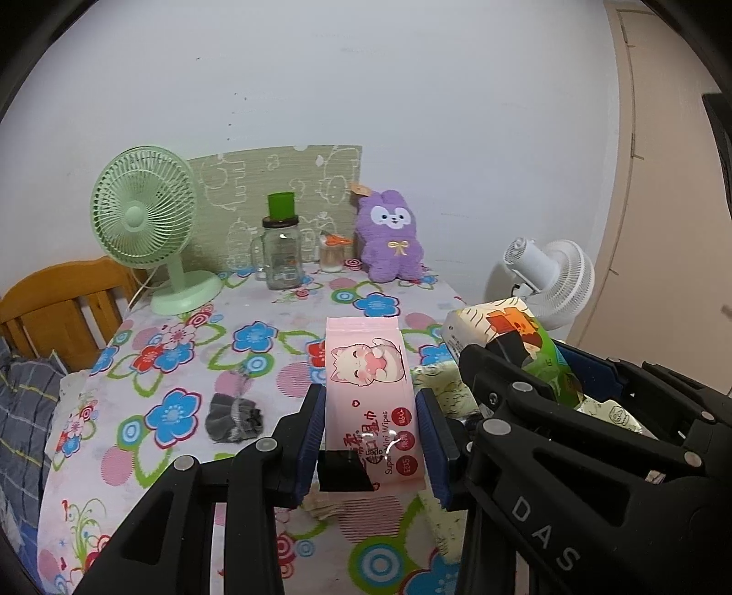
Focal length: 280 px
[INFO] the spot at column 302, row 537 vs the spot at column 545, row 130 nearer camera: The spot at column 302, row 537.
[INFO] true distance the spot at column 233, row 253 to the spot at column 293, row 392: 44.4 cm.
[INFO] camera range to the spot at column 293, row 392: 32.6 cm.
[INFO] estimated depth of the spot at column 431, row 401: 10.5 cm.
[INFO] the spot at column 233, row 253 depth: 61.0 cm.
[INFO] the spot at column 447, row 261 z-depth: 78.3 cm.
